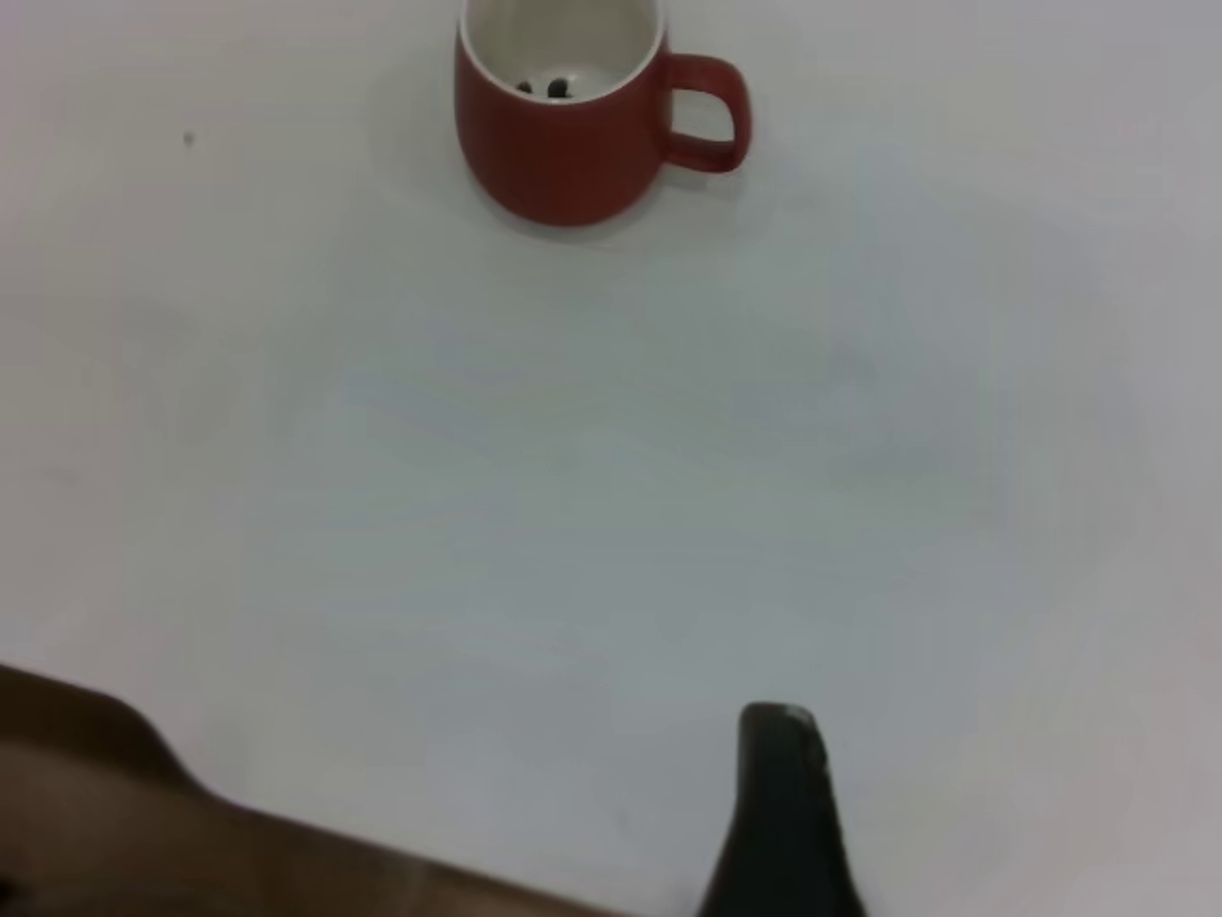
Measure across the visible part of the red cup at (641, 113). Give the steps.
True size ≈ 12.3 cm
Endpoints: (455, 113), (751, 113)
Size in the image = 751 - 455 = 296 px
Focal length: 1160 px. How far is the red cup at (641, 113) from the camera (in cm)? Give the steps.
Depth = focal length · true size / size in the image = 1160 · 12.3 / 296 = 48.2 cm
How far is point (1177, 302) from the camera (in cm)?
51.1
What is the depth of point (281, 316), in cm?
49.7
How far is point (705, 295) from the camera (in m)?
0.51
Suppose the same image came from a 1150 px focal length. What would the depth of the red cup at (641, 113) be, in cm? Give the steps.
Depth = focal length · true size / size in the image = 1150 · 12.3 / 296 = 47.8 cm
